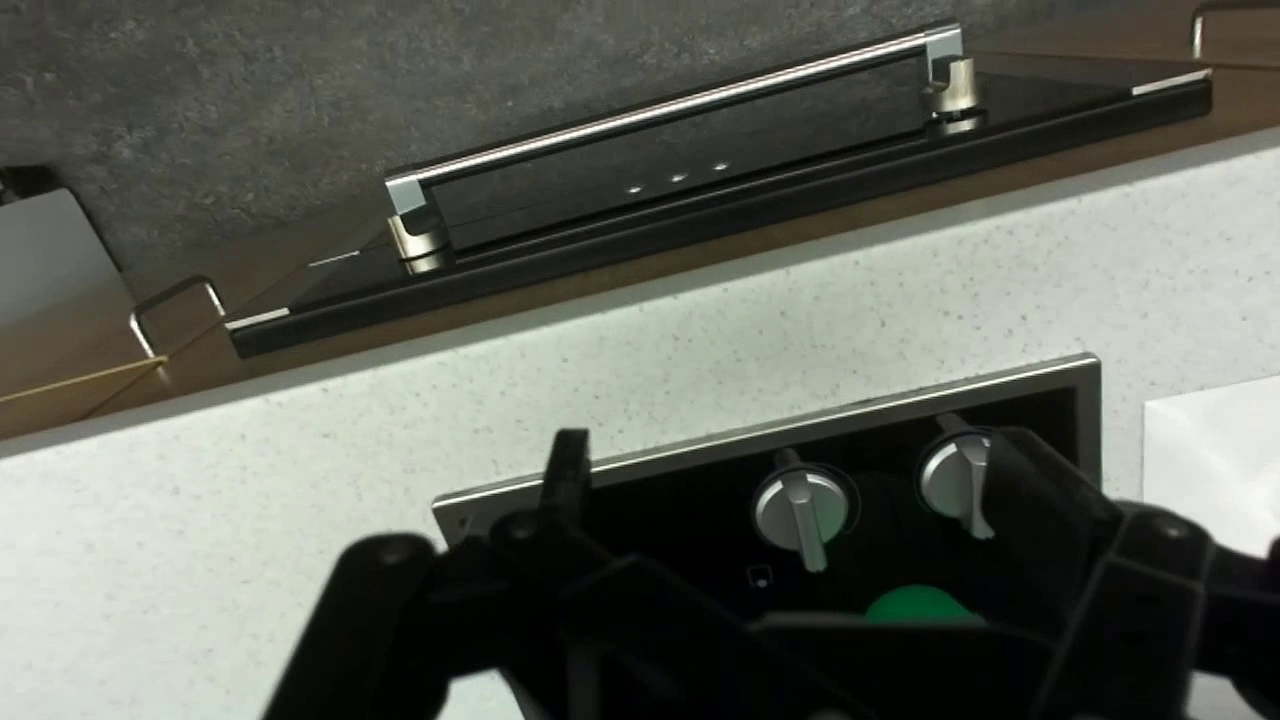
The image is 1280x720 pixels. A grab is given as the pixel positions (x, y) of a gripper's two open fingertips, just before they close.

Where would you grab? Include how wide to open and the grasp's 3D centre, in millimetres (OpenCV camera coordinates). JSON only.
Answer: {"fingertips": [[730, 527], [871, 486]], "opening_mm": 66, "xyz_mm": [72, 67, 335]}

